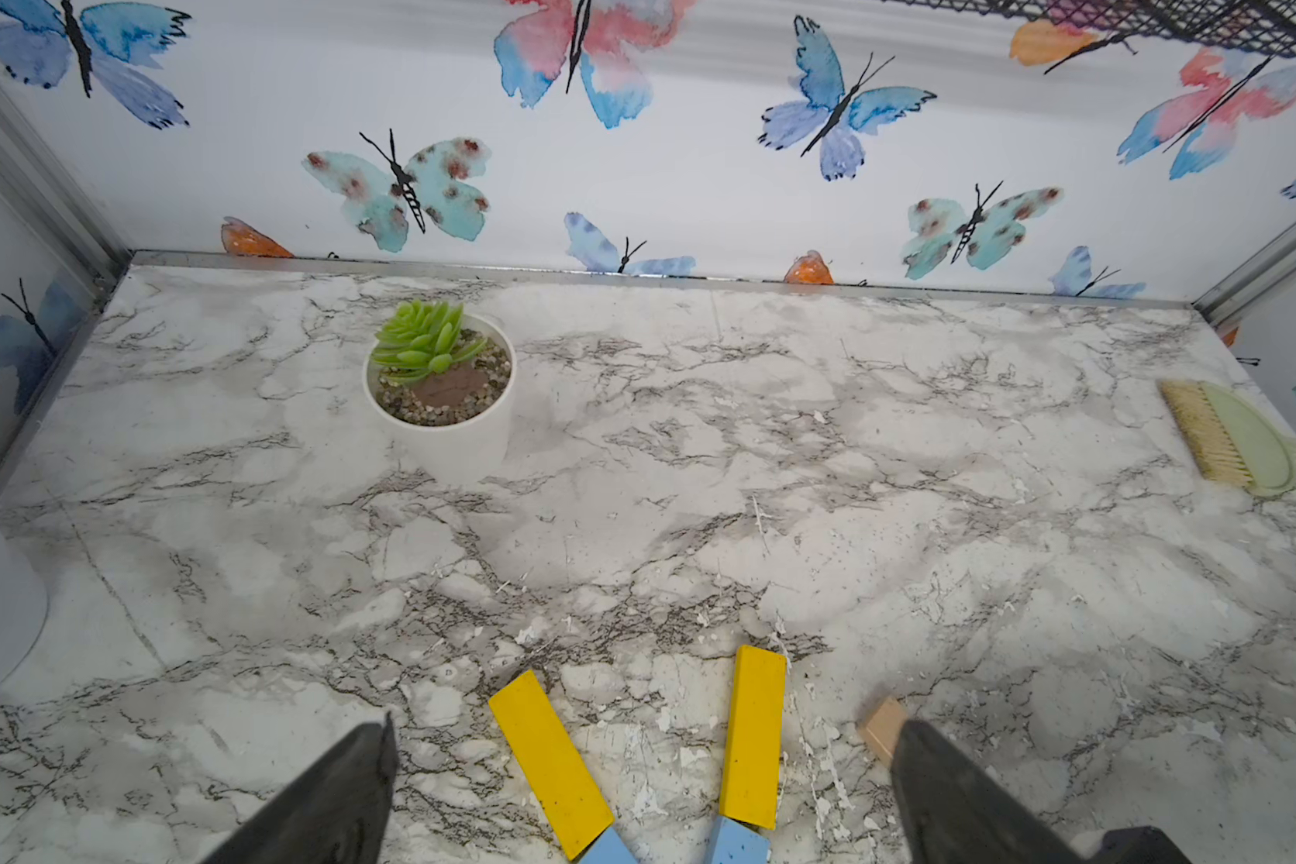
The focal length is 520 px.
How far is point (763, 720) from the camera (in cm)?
31.6
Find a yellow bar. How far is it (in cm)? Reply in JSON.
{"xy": [556, 772], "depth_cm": 29.2}
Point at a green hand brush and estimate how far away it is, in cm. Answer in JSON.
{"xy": [1248, 455], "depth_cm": 48.7}
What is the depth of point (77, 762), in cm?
27.8
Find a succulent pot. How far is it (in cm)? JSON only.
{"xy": [463, 449], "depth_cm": 33.6}
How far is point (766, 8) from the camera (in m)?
0.373
